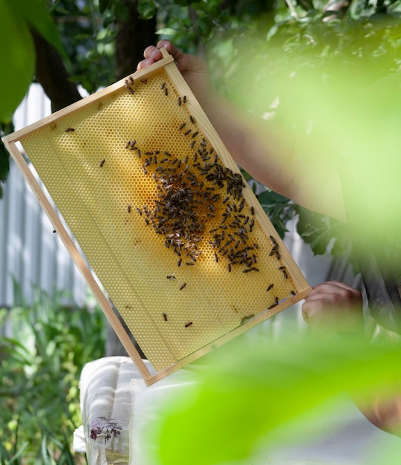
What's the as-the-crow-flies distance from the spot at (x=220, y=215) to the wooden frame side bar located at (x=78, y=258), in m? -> About 0.23 meters.
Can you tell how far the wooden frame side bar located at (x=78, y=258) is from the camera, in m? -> The depth is 1.33 meters.
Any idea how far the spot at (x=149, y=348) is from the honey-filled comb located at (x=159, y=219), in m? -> About 0.19 meters, straight-line.
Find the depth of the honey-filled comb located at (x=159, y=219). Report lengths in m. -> Looks like 1.32 meters.
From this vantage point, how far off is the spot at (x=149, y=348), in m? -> Its depth is about 1.31 meters.
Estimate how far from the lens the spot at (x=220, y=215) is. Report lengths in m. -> The spot at (x=220, y=215) sits about 1.35 meters away.
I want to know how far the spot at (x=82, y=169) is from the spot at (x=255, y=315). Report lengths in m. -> 0.35 meters
